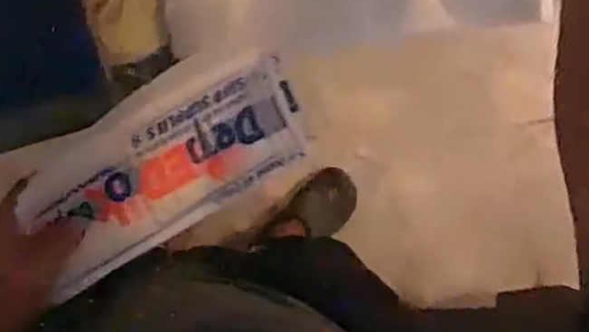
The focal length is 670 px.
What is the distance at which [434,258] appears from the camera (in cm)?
146.3

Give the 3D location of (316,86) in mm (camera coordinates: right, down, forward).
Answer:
(41, -168, 1394)

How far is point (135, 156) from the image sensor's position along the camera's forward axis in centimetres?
53.1

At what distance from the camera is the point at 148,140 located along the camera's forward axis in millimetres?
536

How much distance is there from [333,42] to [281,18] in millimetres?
53

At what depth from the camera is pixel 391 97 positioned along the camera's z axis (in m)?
1.40

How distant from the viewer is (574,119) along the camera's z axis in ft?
1.50

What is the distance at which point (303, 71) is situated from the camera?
1.38 meters

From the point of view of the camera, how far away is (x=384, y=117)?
4.648 feet

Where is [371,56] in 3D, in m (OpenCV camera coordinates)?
(0.151, -0.226, 1.379)

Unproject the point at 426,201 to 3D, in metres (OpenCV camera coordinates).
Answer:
(0.263, 0.066, 1.451)

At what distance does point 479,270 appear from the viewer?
4.719 feet

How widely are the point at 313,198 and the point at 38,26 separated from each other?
0.73 m

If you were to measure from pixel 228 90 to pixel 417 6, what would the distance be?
0.19 m

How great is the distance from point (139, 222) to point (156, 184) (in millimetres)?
34

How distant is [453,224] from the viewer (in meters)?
1.44
